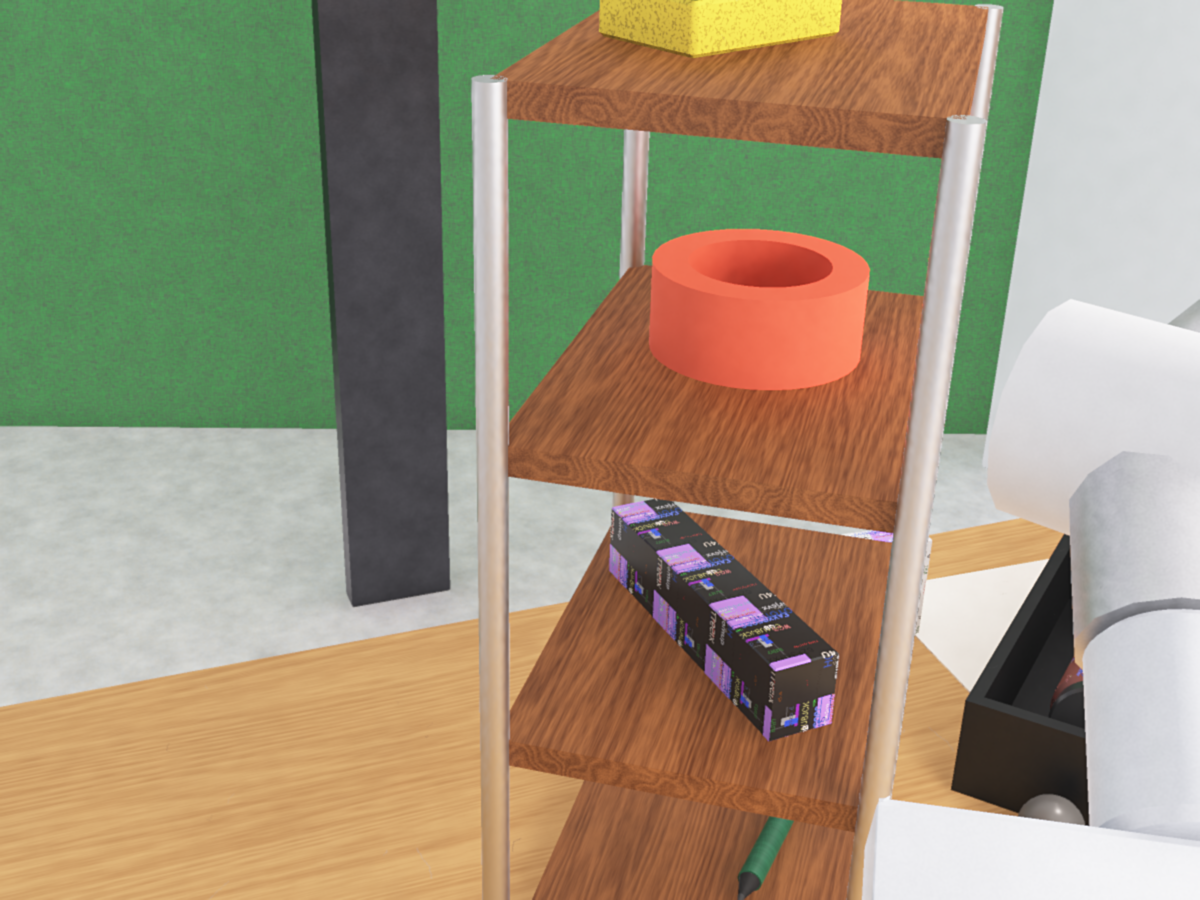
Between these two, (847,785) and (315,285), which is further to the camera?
(315,285)

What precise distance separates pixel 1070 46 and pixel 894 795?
2.34 metres

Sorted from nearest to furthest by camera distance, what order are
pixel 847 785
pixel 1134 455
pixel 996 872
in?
pixel 996 872
pixel 1134 455
pixel 847 785

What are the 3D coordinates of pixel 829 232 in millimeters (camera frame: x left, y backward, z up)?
(-522, -3380, 495)

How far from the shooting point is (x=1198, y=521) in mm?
387

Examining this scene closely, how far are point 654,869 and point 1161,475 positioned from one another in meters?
0.59

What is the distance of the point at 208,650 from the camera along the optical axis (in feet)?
8.89

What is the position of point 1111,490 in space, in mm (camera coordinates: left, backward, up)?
(-139, -404, -11)

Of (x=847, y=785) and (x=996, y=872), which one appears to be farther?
(x=847, y=785)

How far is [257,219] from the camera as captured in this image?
3.32 meters

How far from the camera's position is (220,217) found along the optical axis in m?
3.32

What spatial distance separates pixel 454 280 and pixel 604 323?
261.4cm

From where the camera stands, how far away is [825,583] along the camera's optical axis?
90.8cm

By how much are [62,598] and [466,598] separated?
77.4 centimetres

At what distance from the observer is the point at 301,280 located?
11.118ft

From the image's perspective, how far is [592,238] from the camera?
336.8cm

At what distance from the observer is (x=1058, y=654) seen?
1.17 metres

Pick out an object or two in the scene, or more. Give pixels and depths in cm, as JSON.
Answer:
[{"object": "box", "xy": [724, 618], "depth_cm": 78.6}]
